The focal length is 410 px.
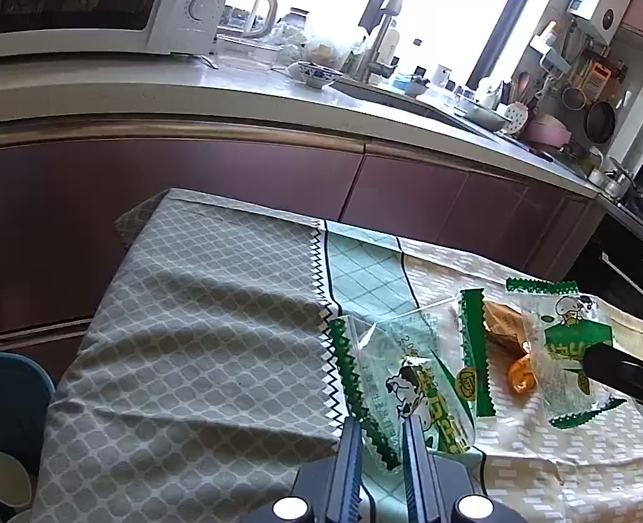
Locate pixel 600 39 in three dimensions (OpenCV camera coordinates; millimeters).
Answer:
(1380, -1261, 1559)

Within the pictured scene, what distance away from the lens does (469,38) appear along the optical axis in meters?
1.571

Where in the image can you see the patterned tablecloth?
(215, 362)

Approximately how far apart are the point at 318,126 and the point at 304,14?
2.111 feet

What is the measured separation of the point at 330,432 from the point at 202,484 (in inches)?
3.03

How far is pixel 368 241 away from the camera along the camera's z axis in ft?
1.393

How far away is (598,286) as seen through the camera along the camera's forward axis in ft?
5.019

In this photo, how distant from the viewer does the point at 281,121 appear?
1.951ft

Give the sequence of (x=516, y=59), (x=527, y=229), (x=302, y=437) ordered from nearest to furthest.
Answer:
(x=302, y=437) < (x=527, y=229) < (x=516, y=59)

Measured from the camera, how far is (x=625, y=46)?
5.458 feet

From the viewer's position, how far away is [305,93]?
2.142ft

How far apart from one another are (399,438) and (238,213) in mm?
314

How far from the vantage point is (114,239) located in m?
0.551

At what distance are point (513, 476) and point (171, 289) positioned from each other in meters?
0.267

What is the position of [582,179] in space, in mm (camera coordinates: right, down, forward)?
(1155, -417, 1568)

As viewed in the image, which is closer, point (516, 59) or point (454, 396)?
point (454, 396)

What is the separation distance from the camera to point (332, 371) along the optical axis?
26.3 cm
